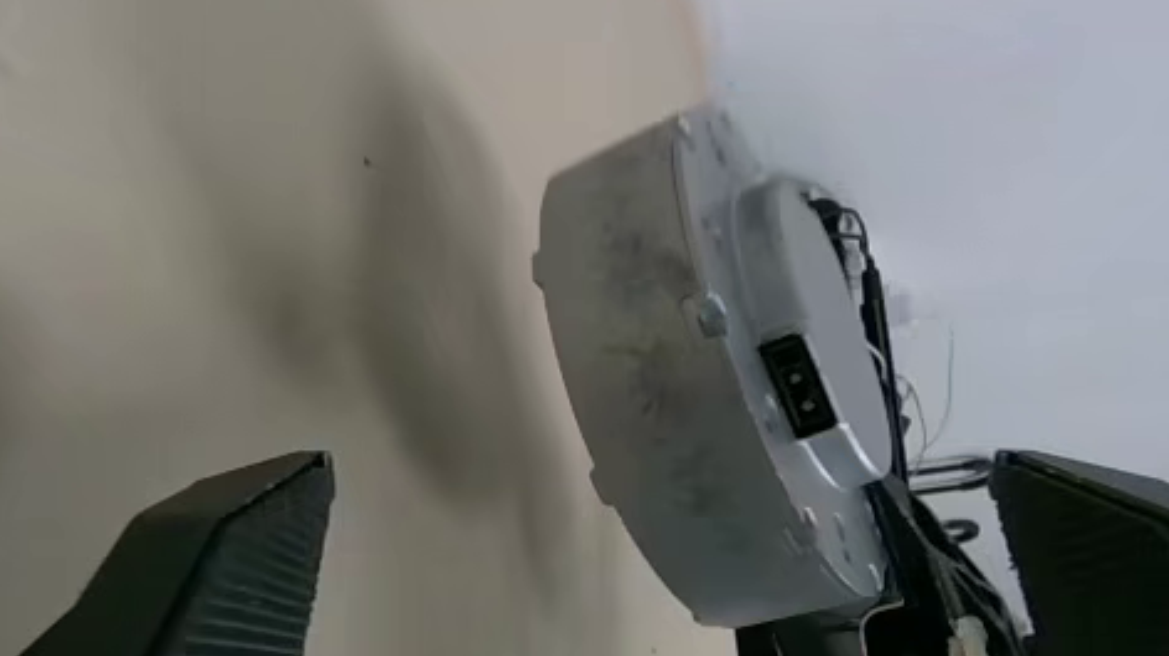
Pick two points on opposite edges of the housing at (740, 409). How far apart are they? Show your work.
Actual size ≈ 7.5 cm
Opposite edges: (660, 124), (798, 615)
Size in the image = √((798 − 660)² + (615 − 124)²) = 510 px
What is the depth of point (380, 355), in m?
0.173
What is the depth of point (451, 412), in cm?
20.0
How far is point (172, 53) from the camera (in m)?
0.138
